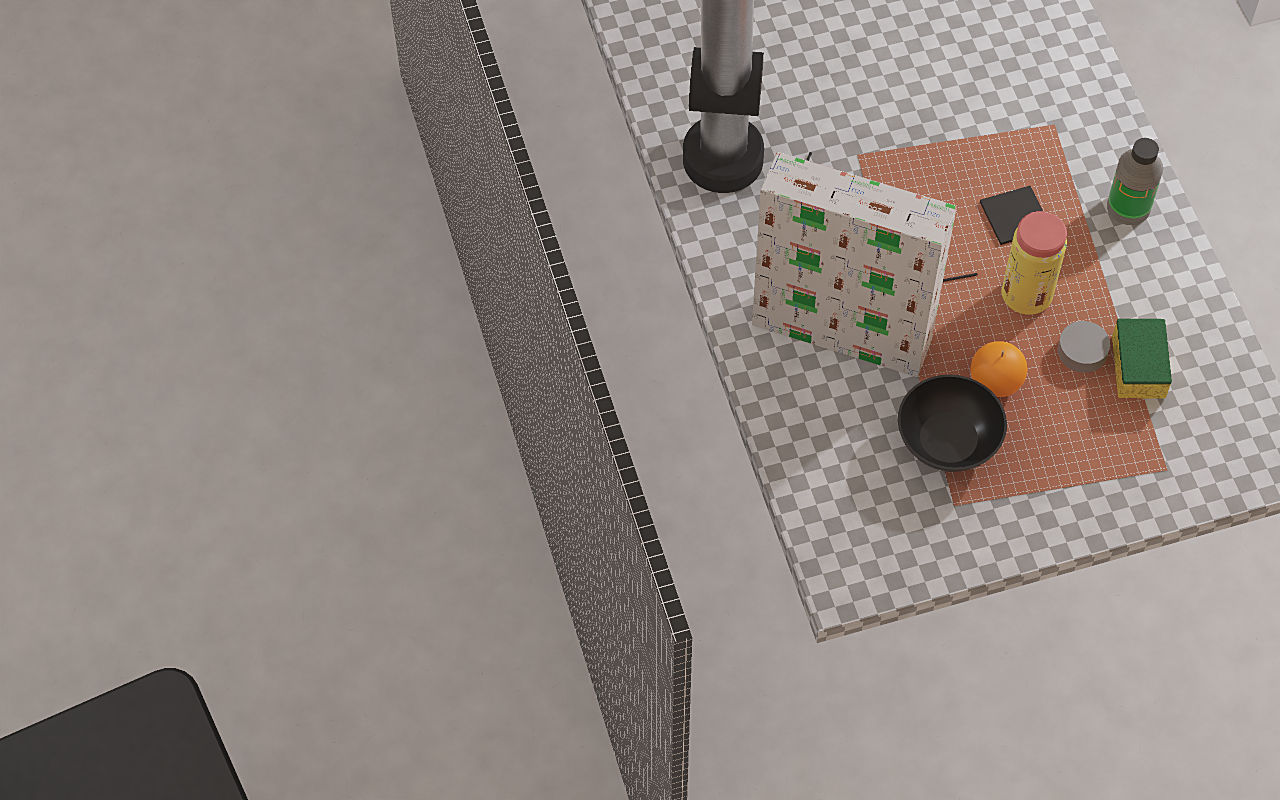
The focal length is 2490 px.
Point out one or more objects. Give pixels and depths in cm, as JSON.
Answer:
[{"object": "box", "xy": [849, 263], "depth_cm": 275.7}, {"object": "sponge", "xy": [1141, 358], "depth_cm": 287.3}]

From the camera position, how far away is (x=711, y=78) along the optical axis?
2.856 metres

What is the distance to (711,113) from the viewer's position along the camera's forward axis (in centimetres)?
293.7

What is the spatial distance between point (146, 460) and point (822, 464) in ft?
4.550

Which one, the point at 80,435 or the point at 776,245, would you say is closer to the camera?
the point at 776,245

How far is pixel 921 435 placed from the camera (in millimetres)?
2864

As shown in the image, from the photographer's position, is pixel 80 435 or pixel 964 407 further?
pixel 80 435

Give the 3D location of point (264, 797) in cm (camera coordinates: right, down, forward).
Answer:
(-53.9, 57.0, 356.9)

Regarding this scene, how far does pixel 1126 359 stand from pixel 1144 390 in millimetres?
42

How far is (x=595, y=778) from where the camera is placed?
140.97 inches

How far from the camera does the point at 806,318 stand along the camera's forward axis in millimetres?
2886

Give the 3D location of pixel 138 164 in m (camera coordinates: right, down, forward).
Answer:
(-0.830, -0.390, 4.118)

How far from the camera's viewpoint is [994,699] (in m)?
3.638

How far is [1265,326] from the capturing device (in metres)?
3.952

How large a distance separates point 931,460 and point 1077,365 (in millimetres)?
215

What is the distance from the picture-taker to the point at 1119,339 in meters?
2.887

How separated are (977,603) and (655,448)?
0.548 m
